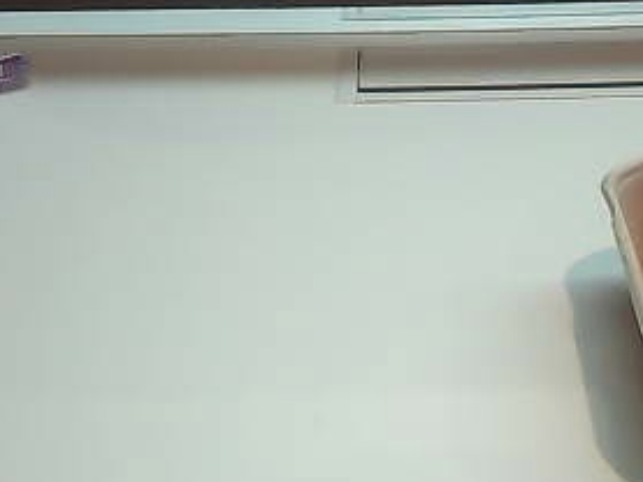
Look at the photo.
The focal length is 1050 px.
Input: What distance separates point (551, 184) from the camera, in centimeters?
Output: roughly 56.2 cm
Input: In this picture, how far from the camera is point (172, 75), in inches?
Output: roughly 29.8 in
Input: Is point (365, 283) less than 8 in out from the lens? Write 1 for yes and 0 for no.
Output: 0
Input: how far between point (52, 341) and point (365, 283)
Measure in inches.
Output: roughly 5.3 in
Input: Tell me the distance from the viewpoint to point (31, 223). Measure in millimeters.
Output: roughly 549 mm
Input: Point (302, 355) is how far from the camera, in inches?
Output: roughly 16.7 in
